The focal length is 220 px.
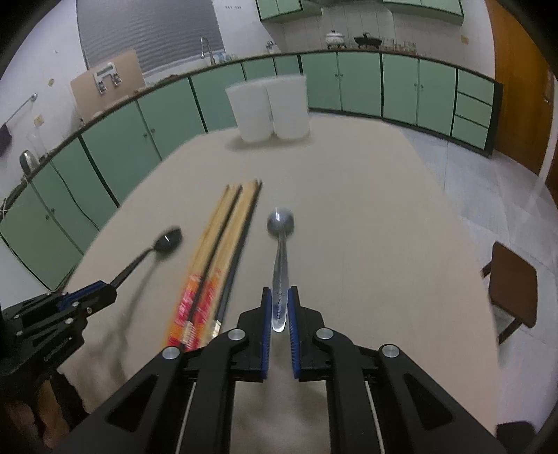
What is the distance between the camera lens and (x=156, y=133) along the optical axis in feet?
3.894

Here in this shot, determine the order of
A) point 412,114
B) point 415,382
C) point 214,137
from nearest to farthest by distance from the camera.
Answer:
point 415,382
point 214,137
point 412,114

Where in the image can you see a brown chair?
[512,283]

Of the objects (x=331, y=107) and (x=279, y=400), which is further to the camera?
(x=331, y=107)

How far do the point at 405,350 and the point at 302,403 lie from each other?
0.271 ft

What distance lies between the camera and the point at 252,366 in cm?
6.1

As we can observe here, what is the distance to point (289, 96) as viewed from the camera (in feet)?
1.046

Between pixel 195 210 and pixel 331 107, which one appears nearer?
pixel 195 210

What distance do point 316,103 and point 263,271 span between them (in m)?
2.548

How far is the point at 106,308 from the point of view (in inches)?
7.37

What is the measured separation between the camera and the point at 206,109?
138.4cm

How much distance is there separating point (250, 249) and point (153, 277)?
118 mm

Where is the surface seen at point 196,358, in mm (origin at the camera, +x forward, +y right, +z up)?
(65, -30, -44)

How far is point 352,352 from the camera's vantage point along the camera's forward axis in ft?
0.202

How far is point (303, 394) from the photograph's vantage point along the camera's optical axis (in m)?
0.116

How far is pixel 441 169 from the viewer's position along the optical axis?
43.78 inches

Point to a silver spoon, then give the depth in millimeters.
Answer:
(281,236), 207 millimeters

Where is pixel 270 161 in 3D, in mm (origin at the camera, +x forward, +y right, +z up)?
(338, -14, 126)

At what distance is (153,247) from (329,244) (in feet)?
0.669
